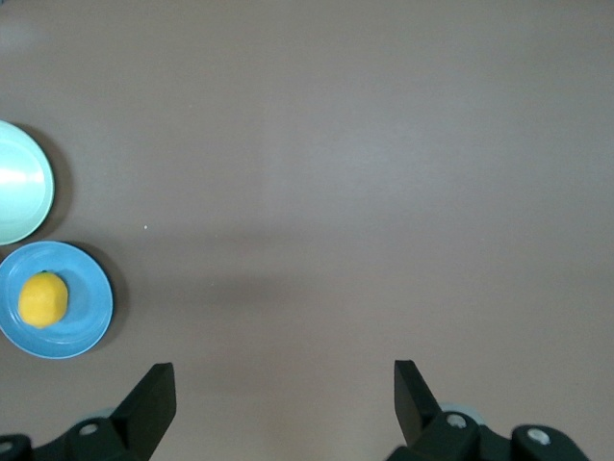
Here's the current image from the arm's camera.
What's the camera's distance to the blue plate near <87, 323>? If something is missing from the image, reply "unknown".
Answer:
About 63.3 centimetres
